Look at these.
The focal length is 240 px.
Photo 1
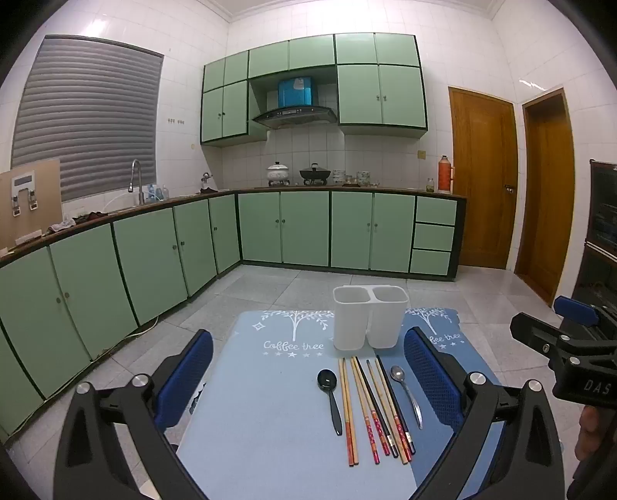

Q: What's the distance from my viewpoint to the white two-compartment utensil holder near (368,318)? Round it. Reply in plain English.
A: Close to 45cm.
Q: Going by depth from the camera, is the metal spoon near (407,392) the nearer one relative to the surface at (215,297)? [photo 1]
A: yep
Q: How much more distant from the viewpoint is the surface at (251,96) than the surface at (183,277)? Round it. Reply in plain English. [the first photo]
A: I'd say 41cm.
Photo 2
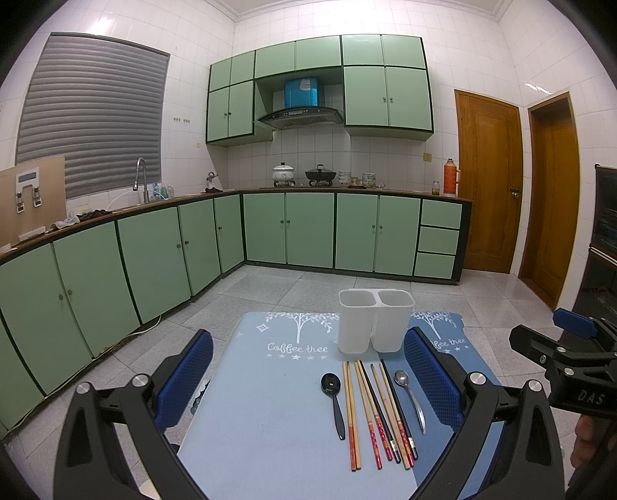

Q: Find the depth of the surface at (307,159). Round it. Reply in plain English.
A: Roughly 243cm.
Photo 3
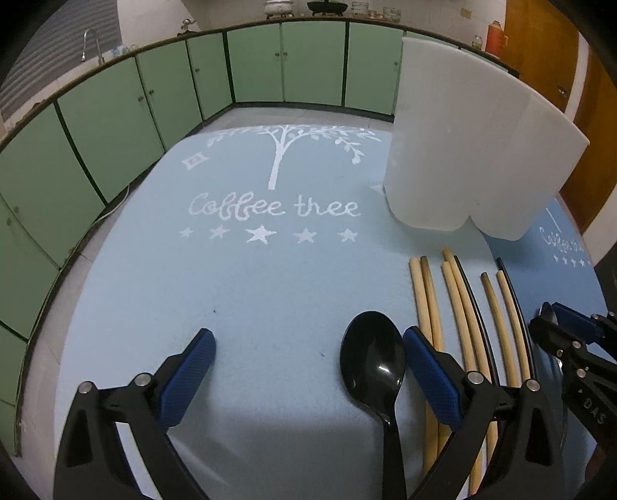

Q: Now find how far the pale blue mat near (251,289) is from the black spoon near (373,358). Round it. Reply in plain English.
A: About 7cm.
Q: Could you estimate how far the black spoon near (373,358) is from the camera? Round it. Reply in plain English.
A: 9cm from the camera.
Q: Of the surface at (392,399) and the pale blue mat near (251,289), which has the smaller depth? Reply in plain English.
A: The surface at (392,399), by the look of it.
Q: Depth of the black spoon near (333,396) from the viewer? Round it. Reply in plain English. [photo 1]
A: Looks like 35cm.
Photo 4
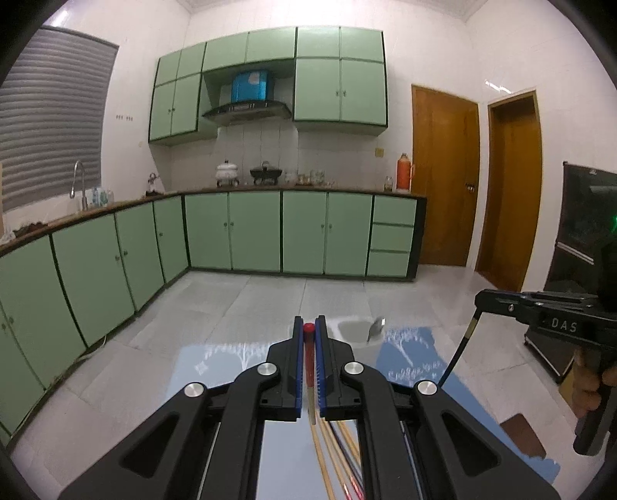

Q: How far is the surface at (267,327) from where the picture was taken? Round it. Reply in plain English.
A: It's about 138cm away.
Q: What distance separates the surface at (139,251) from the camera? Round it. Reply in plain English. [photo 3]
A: Roughly 14cm from the viewpoint.
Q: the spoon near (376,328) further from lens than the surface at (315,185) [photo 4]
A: nope
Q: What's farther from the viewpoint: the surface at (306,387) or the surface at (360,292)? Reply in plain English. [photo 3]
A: That's the surface at (360,292).
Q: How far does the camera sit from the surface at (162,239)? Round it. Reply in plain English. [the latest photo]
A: Somewhere near 165cm.
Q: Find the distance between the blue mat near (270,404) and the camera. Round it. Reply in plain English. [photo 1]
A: That's 34cm.
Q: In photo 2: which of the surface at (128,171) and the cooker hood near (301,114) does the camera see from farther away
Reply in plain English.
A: The cooker hood near (301,114) is deeper.
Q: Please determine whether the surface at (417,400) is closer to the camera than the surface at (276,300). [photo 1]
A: yep
